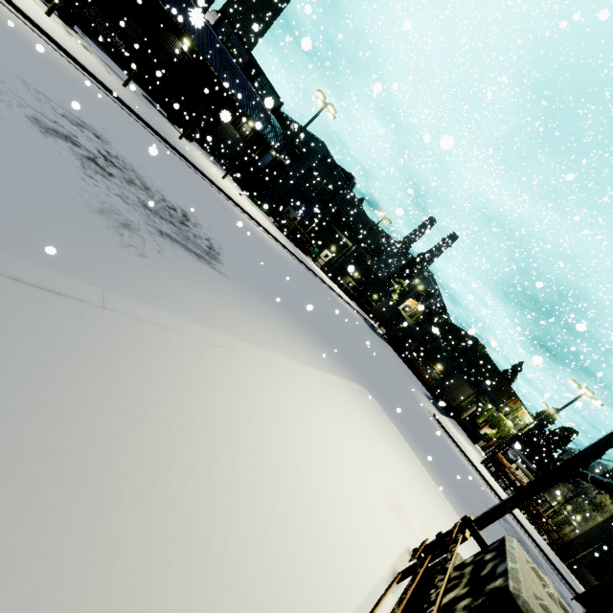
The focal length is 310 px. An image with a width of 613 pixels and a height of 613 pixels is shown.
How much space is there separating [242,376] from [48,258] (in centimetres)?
319

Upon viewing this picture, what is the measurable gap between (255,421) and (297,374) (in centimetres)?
278

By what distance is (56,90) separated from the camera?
905cm

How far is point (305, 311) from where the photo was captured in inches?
574

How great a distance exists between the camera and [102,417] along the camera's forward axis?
9.20 feet

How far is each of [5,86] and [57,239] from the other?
5193mm

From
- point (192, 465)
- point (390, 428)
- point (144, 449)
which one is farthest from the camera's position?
point (390, 428)

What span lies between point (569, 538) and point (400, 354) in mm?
28693

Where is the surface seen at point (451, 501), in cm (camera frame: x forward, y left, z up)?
(1127, -534, -717)

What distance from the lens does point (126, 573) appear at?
84.5 inches

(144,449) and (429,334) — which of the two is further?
(429,334)

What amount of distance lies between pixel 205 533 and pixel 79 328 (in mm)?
2438

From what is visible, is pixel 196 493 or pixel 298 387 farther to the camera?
pixel 298 387

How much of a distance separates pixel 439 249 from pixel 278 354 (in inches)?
3104

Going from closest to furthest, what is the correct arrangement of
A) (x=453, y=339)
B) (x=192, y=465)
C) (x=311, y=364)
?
1. (x=192, y=465)
2. (x=311, y=364)
3. (x=453, y=339)

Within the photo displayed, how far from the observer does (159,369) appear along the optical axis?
3.80 m

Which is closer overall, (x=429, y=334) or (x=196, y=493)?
(x=196, y=493)

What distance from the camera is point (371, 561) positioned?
175 inches

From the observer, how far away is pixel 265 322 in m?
9.06

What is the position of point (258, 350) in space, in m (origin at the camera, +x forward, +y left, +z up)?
(6.45, 1.02, -0.92)

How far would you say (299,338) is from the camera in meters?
10.6

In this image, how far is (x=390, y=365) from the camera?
2694 centimetres

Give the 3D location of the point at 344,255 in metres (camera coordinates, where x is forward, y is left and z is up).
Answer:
(37.72, -4.66, 6.31)
